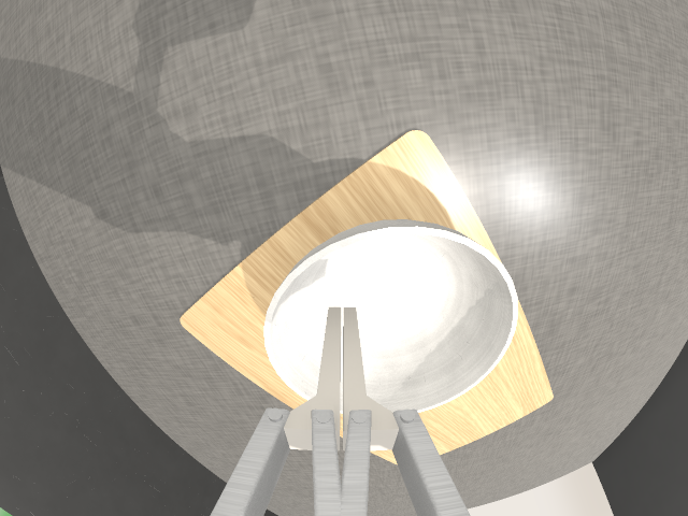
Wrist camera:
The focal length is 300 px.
the bowl at <403, 312> z-depth - 195 millimetres.
point <200, 80> z-depth - 131 millimetres.
point <573, 195> z-depth - 158 millimetres.
point <295, 356> z-depth - 167 millimetres.
point <145, 277> z-depth - 193 millimetres.
